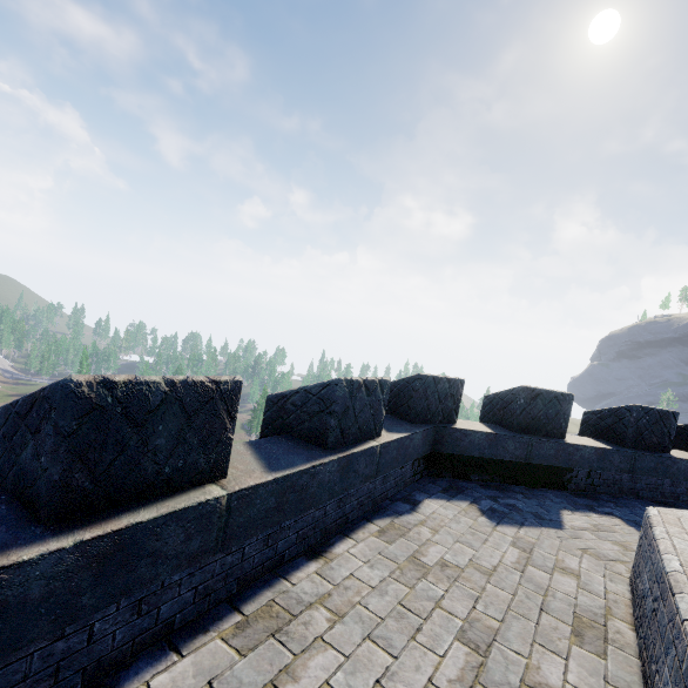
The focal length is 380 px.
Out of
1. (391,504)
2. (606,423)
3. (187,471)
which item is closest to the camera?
(187,471)

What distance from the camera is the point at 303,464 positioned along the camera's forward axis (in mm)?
4008

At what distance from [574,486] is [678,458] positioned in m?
2.77

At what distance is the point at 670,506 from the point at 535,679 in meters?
7.80

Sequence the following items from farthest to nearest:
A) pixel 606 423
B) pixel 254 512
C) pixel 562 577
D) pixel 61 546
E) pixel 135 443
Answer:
pixel 606 423, pixel 562 577, pixel 254 512, pixel 135 443, pixel 61 546

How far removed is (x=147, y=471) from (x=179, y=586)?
94cm

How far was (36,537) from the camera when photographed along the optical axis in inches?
85.7

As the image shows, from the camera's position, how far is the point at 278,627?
10.2ft

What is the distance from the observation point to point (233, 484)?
3260mm

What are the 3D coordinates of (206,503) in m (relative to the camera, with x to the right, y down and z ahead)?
(-1.07, 1.26, 2.91)

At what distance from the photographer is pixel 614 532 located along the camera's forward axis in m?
6.18

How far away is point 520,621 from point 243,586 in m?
2.74

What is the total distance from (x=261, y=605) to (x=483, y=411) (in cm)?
729

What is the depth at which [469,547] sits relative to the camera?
487 centimetres

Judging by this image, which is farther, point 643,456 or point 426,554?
point 643,456

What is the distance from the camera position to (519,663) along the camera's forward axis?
3.06m

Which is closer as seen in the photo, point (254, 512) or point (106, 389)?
point (106, 389)

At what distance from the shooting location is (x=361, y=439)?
5.21 metres

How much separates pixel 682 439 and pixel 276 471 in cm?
1194

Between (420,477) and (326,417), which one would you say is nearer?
(326,417)

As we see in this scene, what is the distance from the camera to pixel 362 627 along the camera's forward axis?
3202 mm

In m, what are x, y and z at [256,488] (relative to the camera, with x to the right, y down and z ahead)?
(-0.78, 1.33, 3.35)

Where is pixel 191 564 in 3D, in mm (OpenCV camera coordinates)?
(-1177, 1729, 2894)
